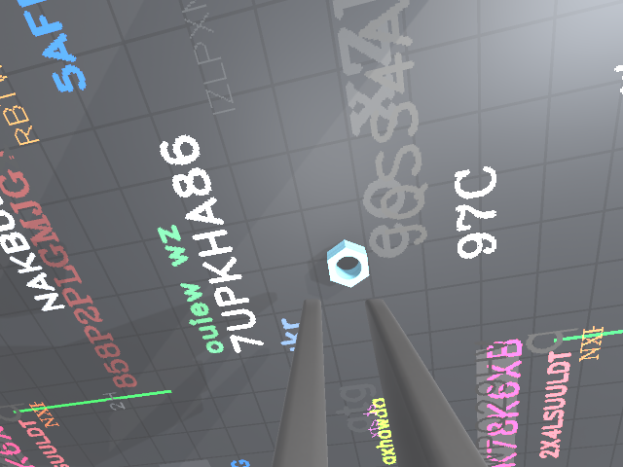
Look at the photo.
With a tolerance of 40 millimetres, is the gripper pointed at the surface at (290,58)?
No
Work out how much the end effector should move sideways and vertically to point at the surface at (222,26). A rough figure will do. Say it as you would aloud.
Left: forty-eight millimetres, then up: ninety-nine millimetres
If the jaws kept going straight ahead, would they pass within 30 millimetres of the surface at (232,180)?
No
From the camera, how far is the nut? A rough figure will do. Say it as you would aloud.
One hundred fifty-one millimetres
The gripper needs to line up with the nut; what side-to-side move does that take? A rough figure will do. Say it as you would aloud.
Right: seven millimetres
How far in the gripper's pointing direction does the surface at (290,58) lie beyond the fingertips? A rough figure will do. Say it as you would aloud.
Forty-six millimetres
